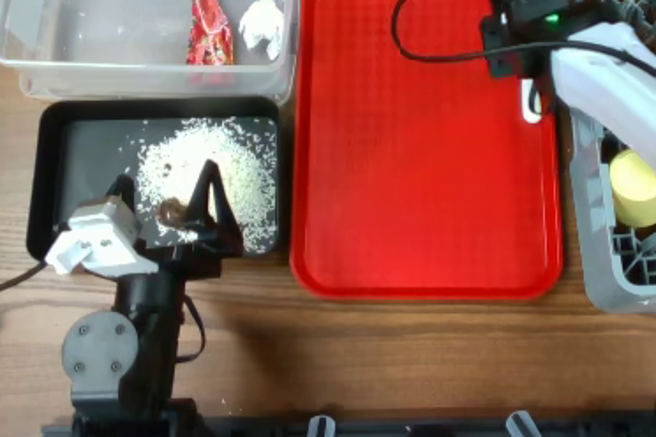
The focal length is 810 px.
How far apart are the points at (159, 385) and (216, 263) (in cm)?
11.4
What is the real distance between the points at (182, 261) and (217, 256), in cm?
4.9
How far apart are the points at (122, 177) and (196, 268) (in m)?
0.13
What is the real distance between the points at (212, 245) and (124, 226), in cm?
11.4
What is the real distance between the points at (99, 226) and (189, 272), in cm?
9.6
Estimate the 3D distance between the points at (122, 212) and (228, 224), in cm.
11.6
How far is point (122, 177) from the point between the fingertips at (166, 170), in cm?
4.7
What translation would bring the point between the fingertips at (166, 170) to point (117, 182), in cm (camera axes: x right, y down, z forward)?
-4.7, 1.2, 0.2
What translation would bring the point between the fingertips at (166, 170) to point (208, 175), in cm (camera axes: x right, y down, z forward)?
4.7, 0.4, -3.2
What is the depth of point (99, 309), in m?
0.60
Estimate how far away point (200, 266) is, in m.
0.69
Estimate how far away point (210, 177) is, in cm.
72.5
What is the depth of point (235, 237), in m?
0.72
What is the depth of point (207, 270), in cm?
70.5
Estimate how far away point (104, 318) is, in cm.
59.9
